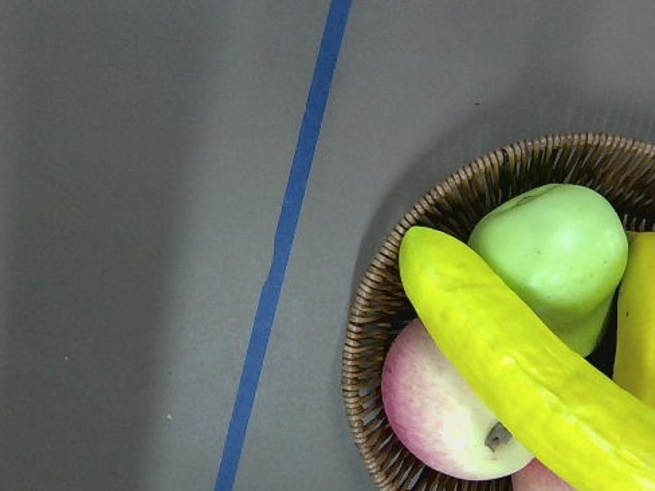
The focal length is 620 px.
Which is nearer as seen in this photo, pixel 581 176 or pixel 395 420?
pixel 395 420

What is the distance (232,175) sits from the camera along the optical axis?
0.325 metres

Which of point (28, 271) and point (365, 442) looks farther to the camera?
point (28, 271)

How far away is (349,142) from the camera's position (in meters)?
0.324

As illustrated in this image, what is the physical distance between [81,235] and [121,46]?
0.098 metres

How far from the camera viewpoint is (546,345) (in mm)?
235

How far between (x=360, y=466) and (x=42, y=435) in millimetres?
178

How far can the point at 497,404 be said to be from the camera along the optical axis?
0.778 feet

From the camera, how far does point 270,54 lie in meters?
0.315

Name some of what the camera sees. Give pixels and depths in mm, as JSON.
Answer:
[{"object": "pink apple", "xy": [438, 407], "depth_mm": 270}, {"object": "green apple", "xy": [552, 246], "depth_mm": 264}]

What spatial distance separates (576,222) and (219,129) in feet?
0.588

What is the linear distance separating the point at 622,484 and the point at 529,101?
196mm

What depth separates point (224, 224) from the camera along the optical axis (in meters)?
0.329

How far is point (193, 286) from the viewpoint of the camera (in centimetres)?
33.5

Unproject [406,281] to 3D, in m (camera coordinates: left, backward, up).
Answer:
(-0.035, -0.274, -0.016)

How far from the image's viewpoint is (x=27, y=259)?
330 millimetres

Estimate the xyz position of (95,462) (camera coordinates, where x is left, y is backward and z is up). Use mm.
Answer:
(130, -350, -122)
